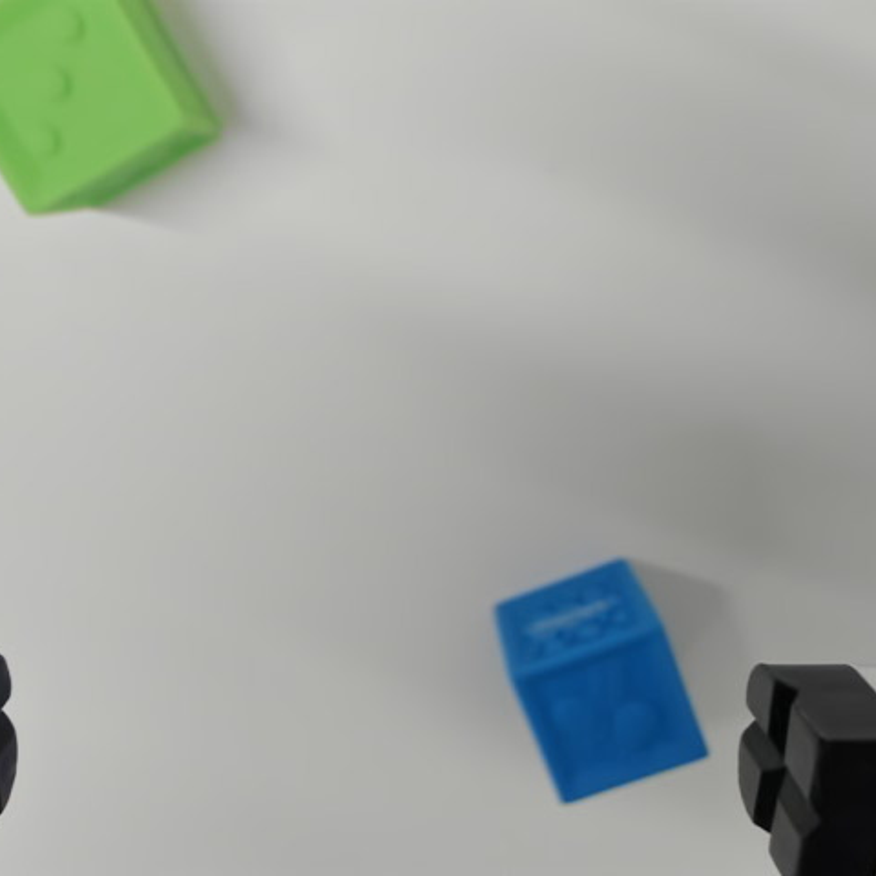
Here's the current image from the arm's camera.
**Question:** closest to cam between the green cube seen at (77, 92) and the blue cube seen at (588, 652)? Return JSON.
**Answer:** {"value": "green cube"}

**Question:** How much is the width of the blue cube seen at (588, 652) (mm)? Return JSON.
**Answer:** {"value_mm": 52}

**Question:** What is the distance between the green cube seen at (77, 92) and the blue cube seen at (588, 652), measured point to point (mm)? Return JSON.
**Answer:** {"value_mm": 228}

